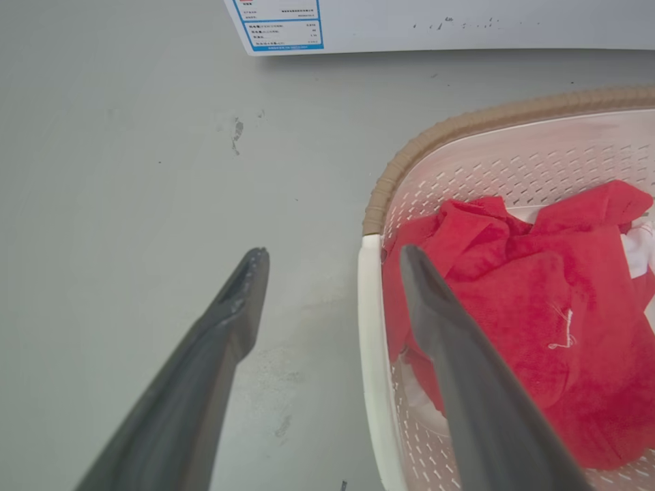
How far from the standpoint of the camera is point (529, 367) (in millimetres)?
220

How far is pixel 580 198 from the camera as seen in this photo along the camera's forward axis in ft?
0.902

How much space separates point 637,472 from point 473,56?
1.261ft

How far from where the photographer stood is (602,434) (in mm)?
233

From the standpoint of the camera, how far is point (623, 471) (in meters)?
0.226

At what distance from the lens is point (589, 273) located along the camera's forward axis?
25.2cm

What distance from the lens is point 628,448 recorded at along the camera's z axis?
22.6 cm

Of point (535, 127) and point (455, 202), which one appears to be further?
point (455, 202)

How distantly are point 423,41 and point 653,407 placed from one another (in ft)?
1.158

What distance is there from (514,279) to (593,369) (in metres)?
0.097

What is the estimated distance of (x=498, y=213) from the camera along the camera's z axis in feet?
0.904

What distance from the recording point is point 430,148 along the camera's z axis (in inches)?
7.57

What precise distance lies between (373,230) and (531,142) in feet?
0.418

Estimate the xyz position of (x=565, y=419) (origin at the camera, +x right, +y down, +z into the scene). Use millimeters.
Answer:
(178, 131, 239)

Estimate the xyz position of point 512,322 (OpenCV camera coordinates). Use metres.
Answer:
(0.131, 0.055, 0.231)

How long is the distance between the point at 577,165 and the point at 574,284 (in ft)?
0.303

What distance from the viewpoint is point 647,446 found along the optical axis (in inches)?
8.83

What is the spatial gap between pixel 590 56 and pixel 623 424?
34.5 cm

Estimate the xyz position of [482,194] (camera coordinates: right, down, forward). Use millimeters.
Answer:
(129, -43, 272)
